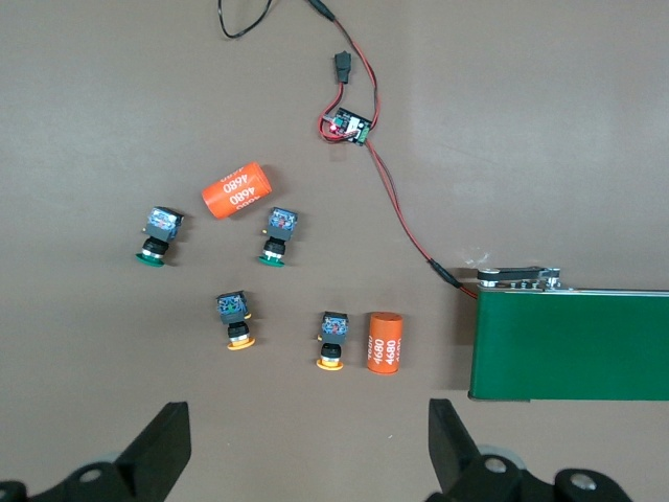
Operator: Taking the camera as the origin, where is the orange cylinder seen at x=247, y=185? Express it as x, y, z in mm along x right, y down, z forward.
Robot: (-116, -89, 518)
